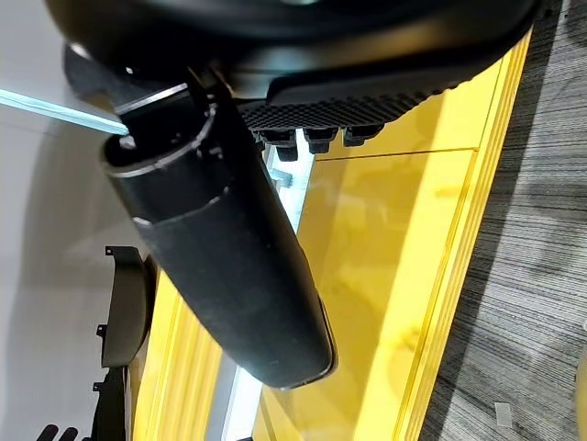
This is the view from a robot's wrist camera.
Question: What's the range from the camera to pixel [281, 319], in cm? Answer in JSON.
Answer: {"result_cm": 7.8}

Question: Does the camera see pixel [237, 336] from a shorter distance than pixel [549, 230]? Answer in JSON.
Answer: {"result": true}

Question: Depth estimate for pixel [273, 288], please. In cm, please. Answer in JSON.
Answer: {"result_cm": 7.3}

Question: I need to know which of pixel [479, 378] and pixel [437, 277] is farther from the camera. Answer in JSON.
Answer: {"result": "pixel [479, 378]"}

Question: Where along the depth axis is pixel [564, 65], counting from the camera, in cm? Answer in JSON.
Answer: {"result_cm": 49.3}

